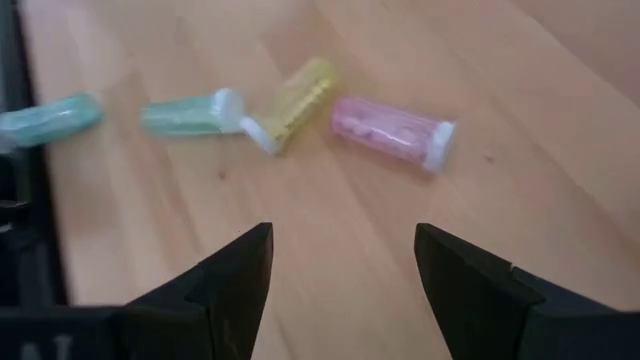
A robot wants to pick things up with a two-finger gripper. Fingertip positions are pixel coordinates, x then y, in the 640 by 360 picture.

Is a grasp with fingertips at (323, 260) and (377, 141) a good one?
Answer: No

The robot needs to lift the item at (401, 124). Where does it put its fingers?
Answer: [[369, 169], [407, 102]]

